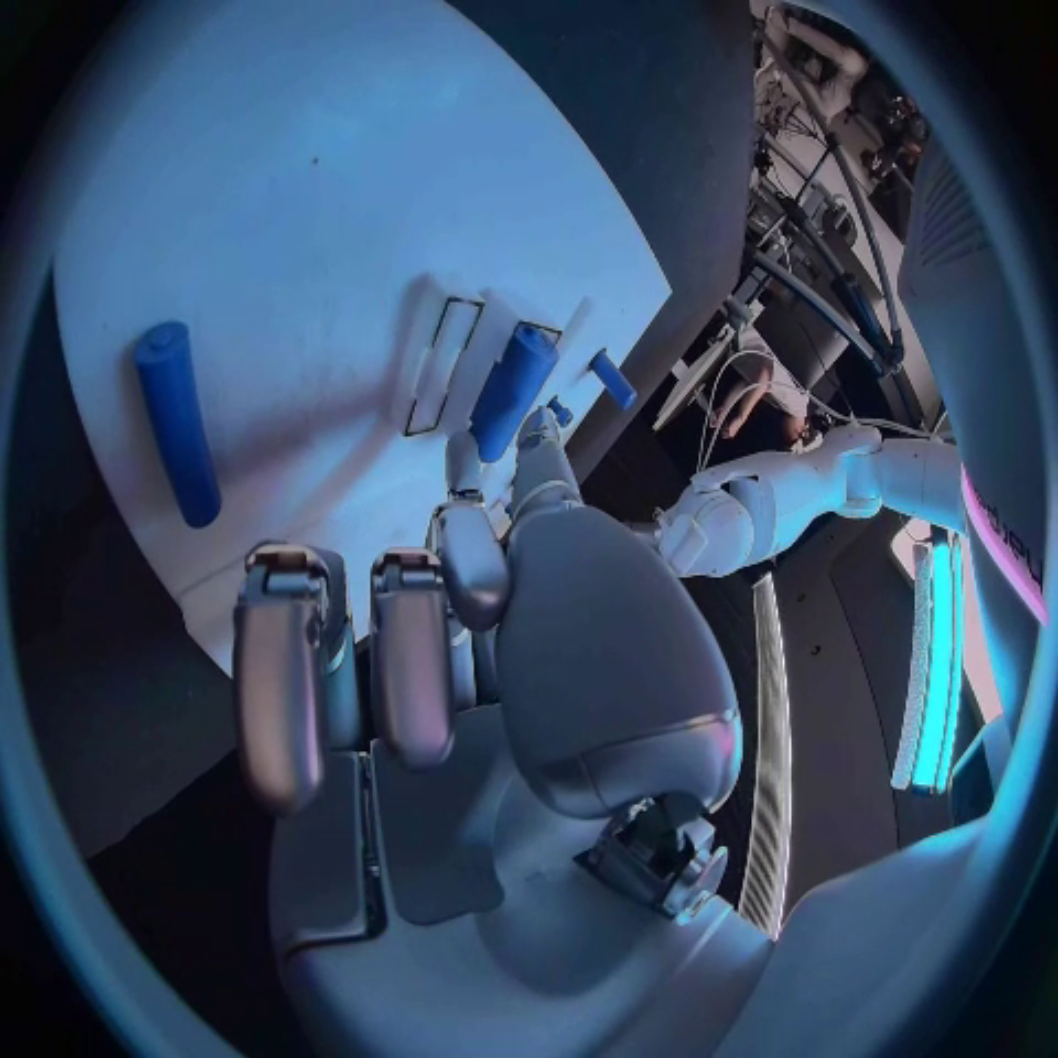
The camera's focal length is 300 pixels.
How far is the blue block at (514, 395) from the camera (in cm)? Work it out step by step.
Real span ≈ 2.2 cm
Endpoints: (488, 381), (530, 404)
Span in pixels = √((530 - 488)² + (404 - 381)²) = 48 px
Distance from the camera = focal length · real span / span in pixels = 300 · 2.2 / 48 = 13.8 cm
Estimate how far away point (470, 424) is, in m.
0.147
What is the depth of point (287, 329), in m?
0.062
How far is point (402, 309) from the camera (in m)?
0.089
